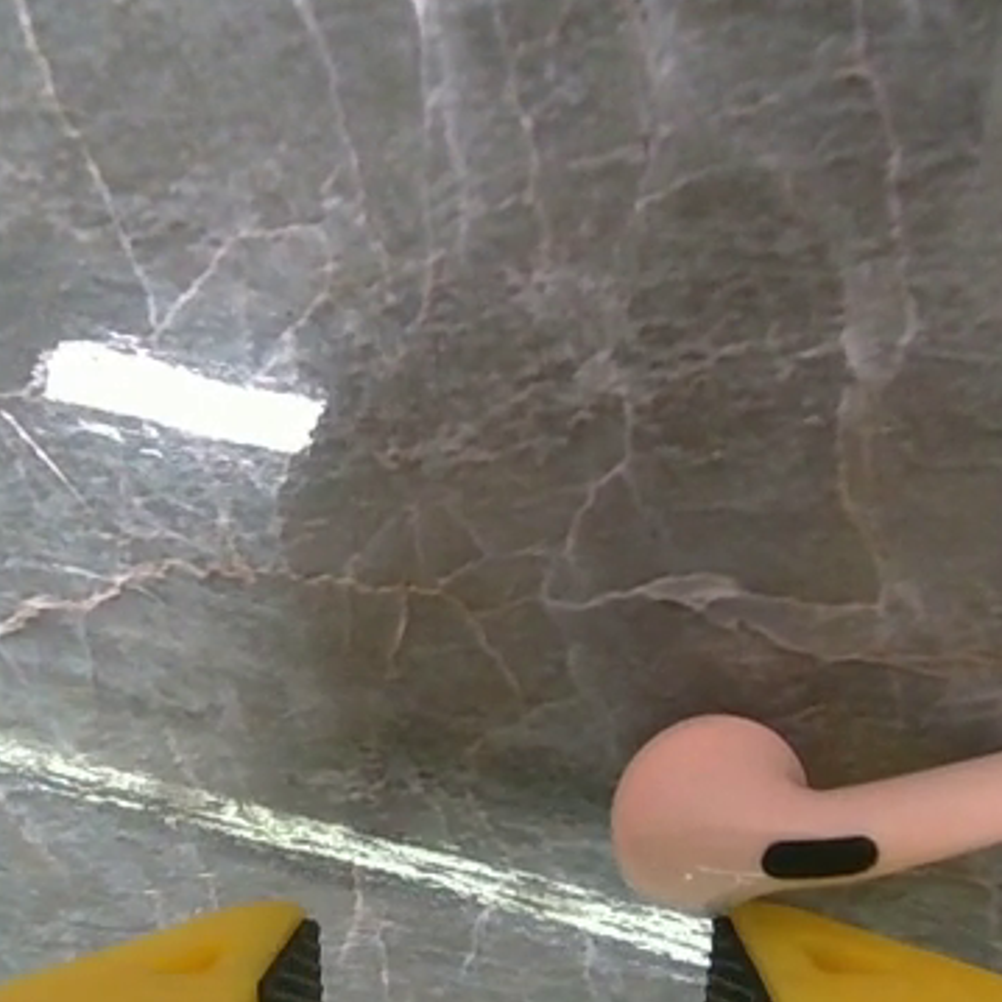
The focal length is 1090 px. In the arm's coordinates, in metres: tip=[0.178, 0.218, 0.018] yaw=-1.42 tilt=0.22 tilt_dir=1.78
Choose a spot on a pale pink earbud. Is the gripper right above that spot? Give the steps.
Pale pink earbud: at (718, 821)
Going straight down, the gripper lands at: (527, 906)
Error right in the picture ≈ 0.015 m
Error up in the picture ≈ 0.022 m
Picture right, in the arm's axes = (cos(yaw), sin(yaw)) = (cos(-1.42), sin(-1.42)) = (0.150, -0.989)
Picture up, in the arm's axes = (-sin(yaw), cos(yaw)) = (0.989, 0.150)
Move = error right * picture right + error up * picture up = 0.015 * (0.150, -0.989) + 0.022 * (0.989, 0.150) = (0.024, -0.012) m
Target = tip + move = (0.178, 0.218) + (0.024, -0.012) = (0.202, 0.206) m
Distance to move = sqrt(0.024^2 + (-0.012)^2) = 0.027 m
Lined up (within 0.02 m)? 0.027 >= 0.02, so no
